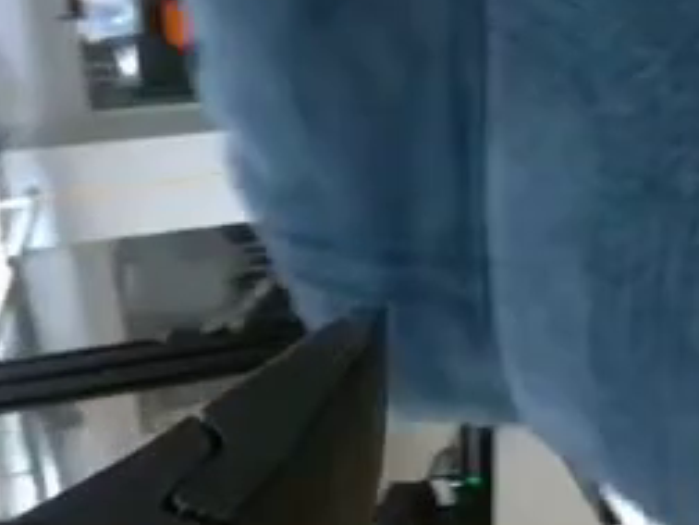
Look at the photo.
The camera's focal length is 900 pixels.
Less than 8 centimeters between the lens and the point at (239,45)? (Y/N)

N.

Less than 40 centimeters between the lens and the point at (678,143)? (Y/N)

Y.

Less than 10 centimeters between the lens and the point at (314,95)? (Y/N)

N.

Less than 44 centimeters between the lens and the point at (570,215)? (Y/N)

Y.

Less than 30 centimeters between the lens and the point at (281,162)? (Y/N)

Y.

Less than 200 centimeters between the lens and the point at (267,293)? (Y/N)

Y.

